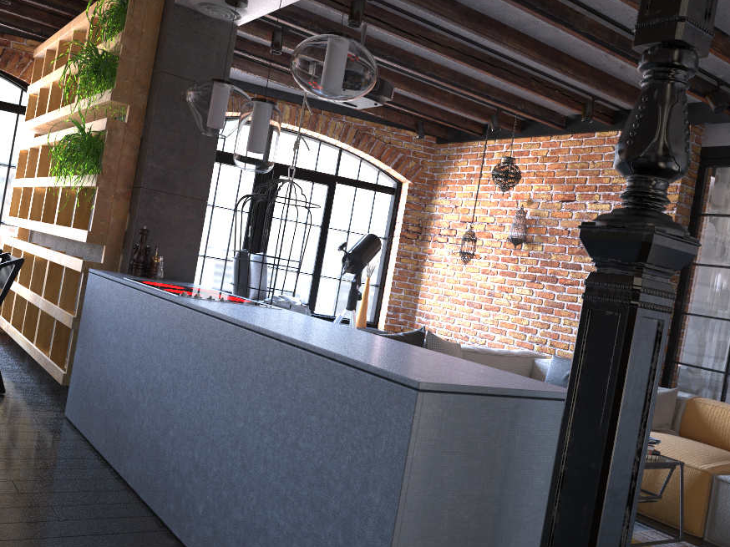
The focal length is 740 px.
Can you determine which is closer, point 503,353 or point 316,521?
point 316,521

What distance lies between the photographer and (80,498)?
293cm

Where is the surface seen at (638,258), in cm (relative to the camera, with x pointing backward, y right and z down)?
(-160, 59, -3)

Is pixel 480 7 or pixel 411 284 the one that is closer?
pixel 480 7

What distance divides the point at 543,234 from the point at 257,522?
481 centimetres

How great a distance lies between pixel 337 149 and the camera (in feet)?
25.9

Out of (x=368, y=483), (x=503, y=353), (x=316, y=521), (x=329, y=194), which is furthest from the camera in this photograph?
(x=329, y=194)

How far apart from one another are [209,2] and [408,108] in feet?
9.64

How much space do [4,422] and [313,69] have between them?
2.45 metres

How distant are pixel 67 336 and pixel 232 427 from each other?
2.66m

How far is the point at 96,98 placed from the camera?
4523 mm

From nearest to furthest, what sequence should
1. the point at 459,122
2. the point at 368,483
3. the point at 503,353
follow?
the point at 368,483
the point at 503,353
the point at 459,122

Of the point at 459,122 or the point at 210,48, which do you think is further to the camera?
the point at 459,122

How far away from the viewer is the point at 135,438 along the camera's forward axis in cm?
316

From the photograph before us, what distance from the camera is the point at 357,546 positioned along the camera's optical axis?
1806 mm

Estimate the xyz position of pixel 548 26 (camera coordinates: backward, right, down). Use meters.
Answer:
(-4.46, 1.10, -1.49)

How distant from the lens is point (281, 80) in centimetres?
657

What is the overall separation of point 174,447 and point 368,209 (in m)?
43.0

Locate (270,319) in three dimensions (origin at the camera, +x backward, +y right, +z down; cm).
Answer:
(-275, -35, 17)

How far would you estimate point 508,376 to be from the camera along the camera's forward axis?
85.4 inches

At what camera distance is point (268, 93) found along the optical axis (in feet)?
24.0

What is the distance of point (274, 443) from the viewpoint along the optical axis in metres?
2.20

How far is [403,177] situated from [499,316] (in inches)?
75.5
